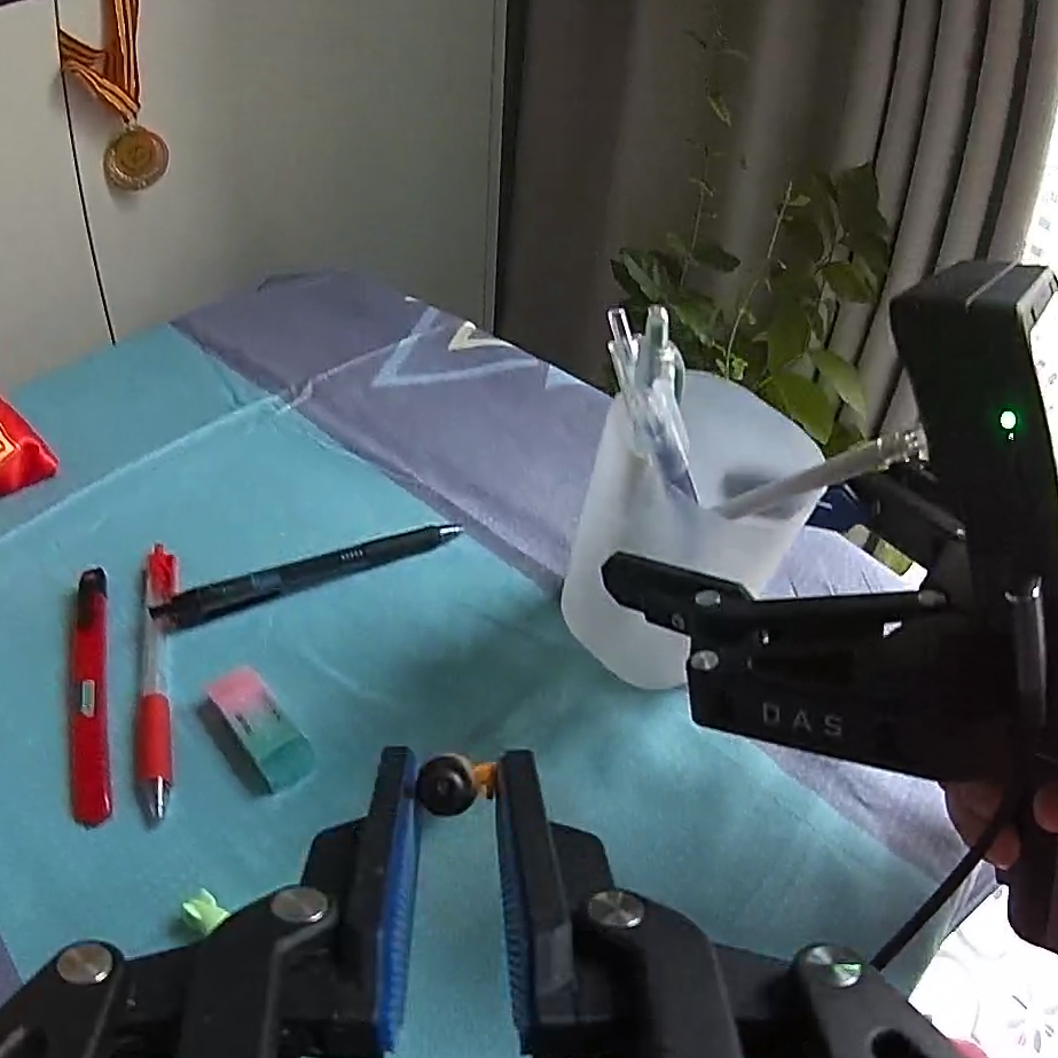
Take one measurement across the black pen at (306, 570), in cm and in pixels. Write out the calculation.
Real size: about 13.1 cm
Edges: (164, 616), (453, 523)
Size in pixels = sqrt((453 - 164)^2 + (616 - 523)^2) = 304 px
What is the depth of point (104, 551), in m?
0.30
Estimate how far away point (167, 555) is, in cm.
29.6
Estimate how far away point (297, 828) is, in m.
0.22
